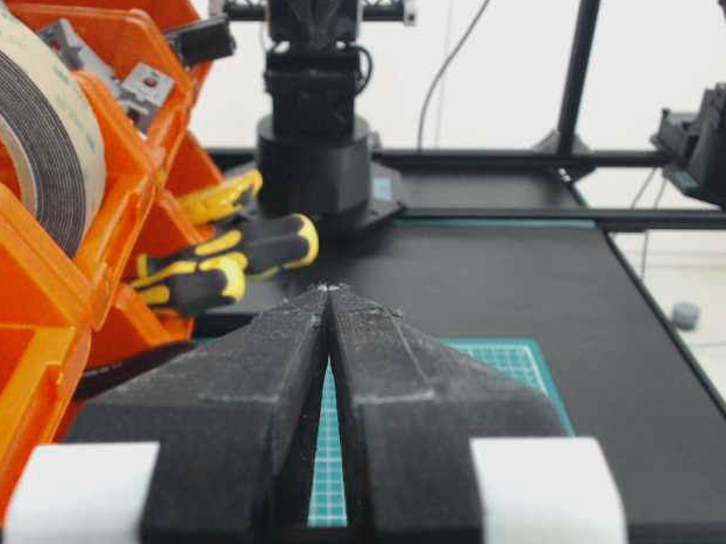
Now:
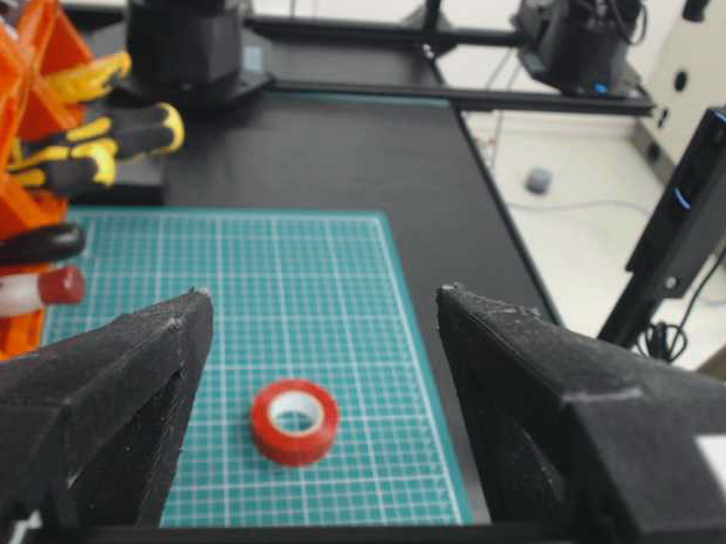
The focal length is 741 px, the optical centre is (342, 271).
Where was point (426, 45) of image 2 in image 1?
[562, 170]
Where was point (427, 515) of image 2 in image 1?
out of view
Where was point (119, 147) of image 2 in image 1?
[249, 261]
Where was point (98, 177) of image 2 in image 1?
[227, 291]
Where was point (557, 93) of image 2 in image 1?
[714, 208]
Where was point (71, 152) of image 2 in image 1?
[199, 266]
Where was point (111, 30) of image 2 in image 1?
[241, 168]
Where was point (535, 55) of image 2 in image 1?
[685, 171]
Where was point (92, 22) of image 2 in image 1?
[224, 162]
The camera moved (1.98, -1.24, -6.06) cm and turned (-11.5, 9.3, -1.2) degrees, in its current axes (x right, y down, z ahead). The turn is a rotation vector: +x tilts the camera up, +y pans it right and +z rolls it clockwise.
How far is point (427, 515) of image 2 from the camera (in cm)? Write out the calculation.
Same point in image 1: out of view, so can't triangulate
Depth by eye ≈ 48.0 cm
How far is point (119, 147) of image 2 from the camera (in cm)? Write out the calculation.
Same point in image 1: (249, 261)
Lens distortion: small
With the camera's turn undone = (249, 261) rotated by (11.5, -9.3, 1.2) degrees = (121, 103)
Parallax in y = 103 − 147 = -44 px
Pixels from centre = 103 − 271 = -168 px
Depth = (focal length × move down − pixels from centre × move ahead) / parallax = (741 × (-1.24) − (-168) × (-6.06)) / (-44) = (-918.84 − 1018.08) / (-44) = -1936.92 / (-44) = 44.0 cm
